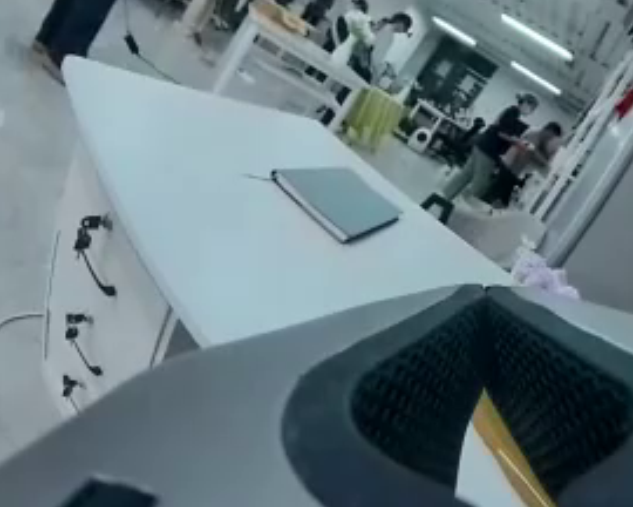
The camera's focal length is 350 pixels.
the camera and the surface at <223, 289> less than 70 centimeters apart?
Yep.
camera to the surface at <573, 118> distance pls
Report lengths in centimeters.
339.3 centimeters.
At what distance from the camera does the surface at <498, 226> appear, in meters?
1.350 meters.
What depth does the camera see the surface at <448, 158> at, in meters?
4.380 meters.
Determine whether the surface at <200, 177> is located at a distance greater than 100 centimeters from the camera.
Nope.
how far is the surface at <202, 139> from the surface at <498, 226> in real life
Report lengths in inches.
47.8 inches.
